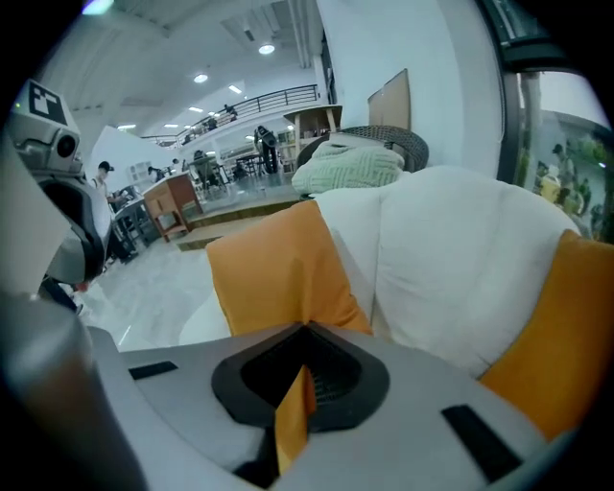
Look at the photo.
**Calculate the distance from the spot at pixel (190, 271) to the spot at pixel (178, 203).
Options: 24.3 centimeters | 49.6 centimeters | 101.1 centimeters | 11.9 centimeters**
101.1 centimeters

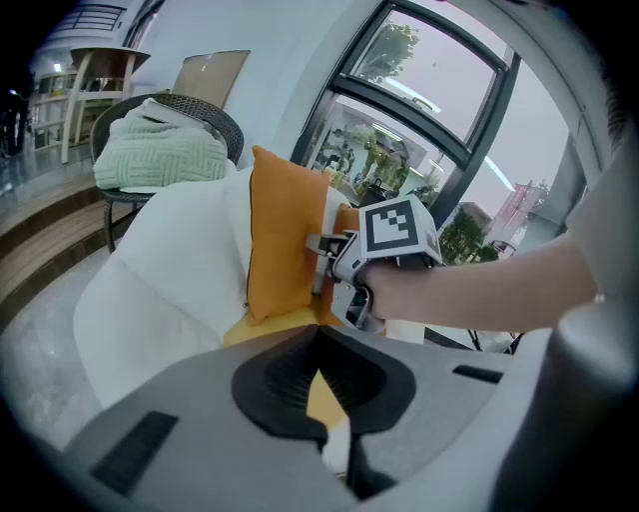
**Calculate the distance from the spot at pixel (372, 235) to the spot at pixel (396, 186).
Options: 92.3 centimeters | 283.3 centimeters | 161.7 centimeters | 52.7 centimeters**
92.3 centimeters

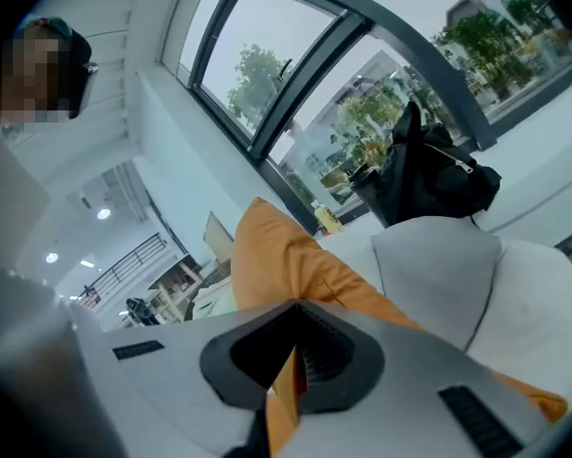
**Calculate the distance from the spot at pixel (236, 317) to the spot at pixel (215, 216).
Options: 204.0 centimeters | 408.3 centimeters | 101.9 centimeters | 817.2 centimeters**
101.9 centimeters

